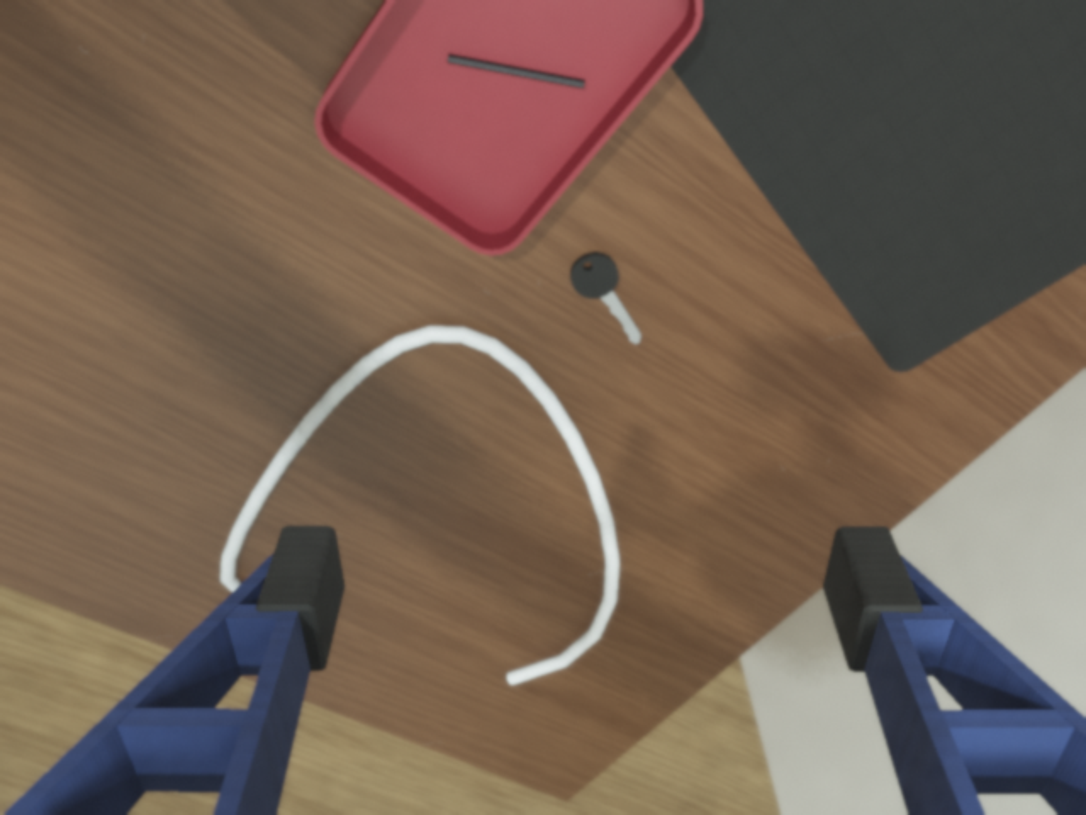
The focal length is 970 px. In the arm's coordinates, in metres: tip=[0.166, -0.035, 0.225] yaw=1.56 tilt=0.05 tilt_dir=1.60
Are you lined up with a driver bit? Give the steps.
Driver bit: at (516, 70)
Going straight down, the gripper lands at: (529, 48)
Error right in the image: about -0.005 m
Error up in the image: about -0.006 m
Image right, in the arm's axes = (cos(yaw), sin(yaw)) = (cos(1.56), sin(1.56)) = (0.011, 1.000)
Image up, in the arm's axes = (-sin(yaw), cos(yaw)) = (-1.000, 0.011)
Move = error right * image right + error up * image up = -0.005 * (0.011, 1.000) + (-0.006) * (-1.000, 0.011) = (0.006, -0.005) m
Goal = tip + move = (0.166, -0.035) + (0.006, -0.005) = (0.172, -0.040) m
Length of the move = sqrt(0.006^2 + (-0.005)^2) = 0.008 m
Lined up (within 0.02 m)? 0.008 < 0.02, so yes
